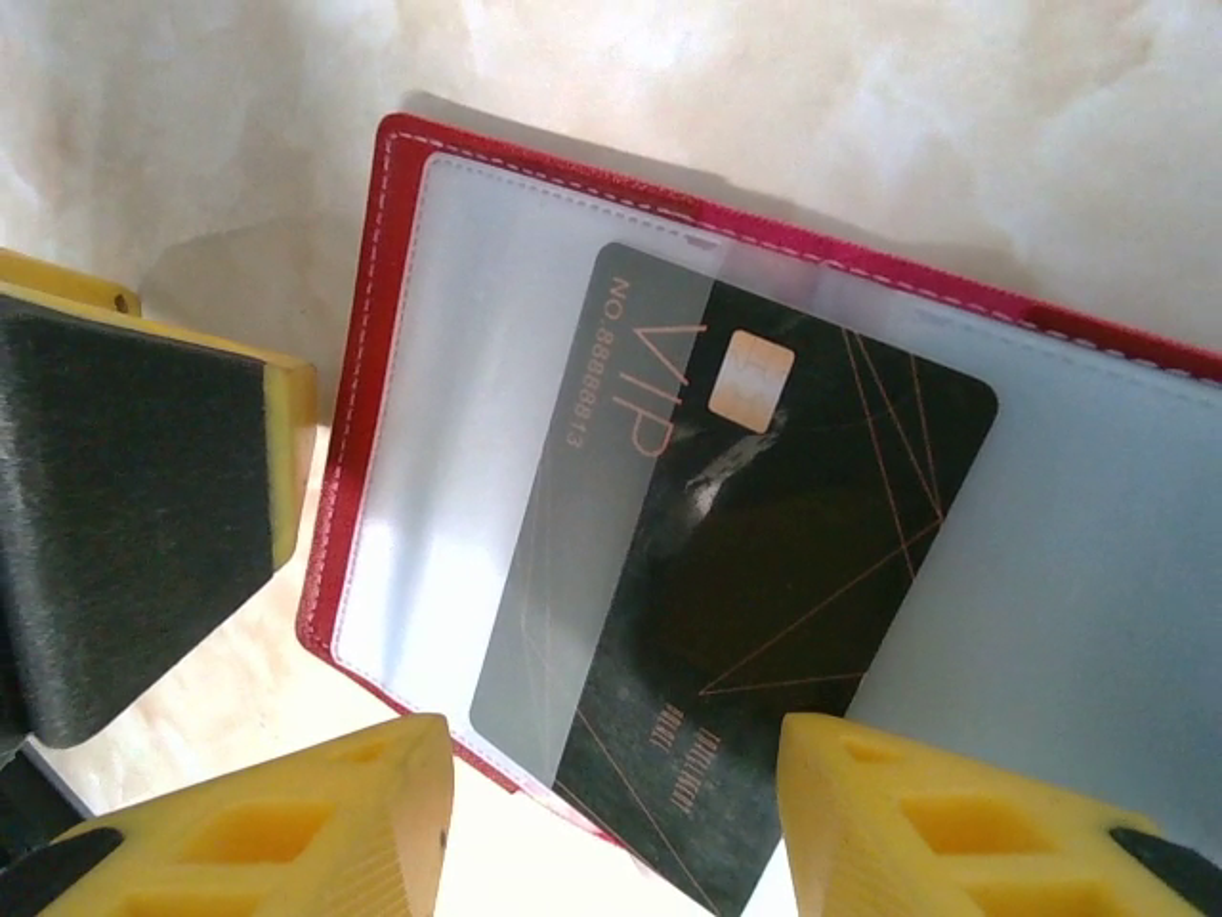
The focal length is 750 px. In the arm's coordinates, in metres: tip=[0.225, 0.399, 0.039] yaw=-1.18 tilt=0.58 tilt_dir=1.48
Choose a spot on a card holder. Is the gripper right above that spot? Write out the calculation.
Card holder: at (1058, 621)
Going straight down, the gripper lands at: (681, 686)
Error right in the image ≈ 0.047 m
Error up in the image ≈ 0.017 m
Image right, in the arm's axes = (cos(yaw), sin(yaw)) = (cos(-1.18), sin(-1.18)) = (0.381, -0.925)
Image up, in the arm's axes = (-sin(yaw), cos(yaw)) = (0.925, 0.381)
Move = error right × image right + error up × image up = 0.047 × (0.381, -0.925) + 0.017 × (0.925, 0.381) = (0.034, -0.037) m
Goal = tip + move = (0.225, 0.399) + (0.034, -0.037) = (0.259, 0.362) m
Distance to move = √(0.034² + (-0.037)²) = 0.050 m
Lined up (within 0.02 m)? 0.050 ≥ 0.02, so no
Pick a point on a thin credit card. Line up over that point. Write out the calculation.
Thin credit card: at (753, 467)
Going straight down, the gripper lands at: (681, 686)
Error right in the image ≈ 0.009 m
Error up in the image ≈ 0.033 m
Image right, in the arm's axes = (cos(yaw), sin(yaw)) = (cos(-1.18), sin(-1.18)) = (0.381, -0.925)
Image up, in the arm's axes = (-sin(yaw), cos(yaw)) = (0.925, 0.381)
Move = error right × image right + error up × image up = 0.009 × (0.381, -0.925) + 0.033 × (0.925, 0.381) = (0.034, 0.004) m
Goal = tip + move = (0.225, 0.399) + (0.034, 0.004) = (0.259, 0.403) m
Distance to move = √(0.034² + 0.004²) = 0.034 m
Lined up already (within 0.02 m)? 0.034 ≥ 0.02, so no
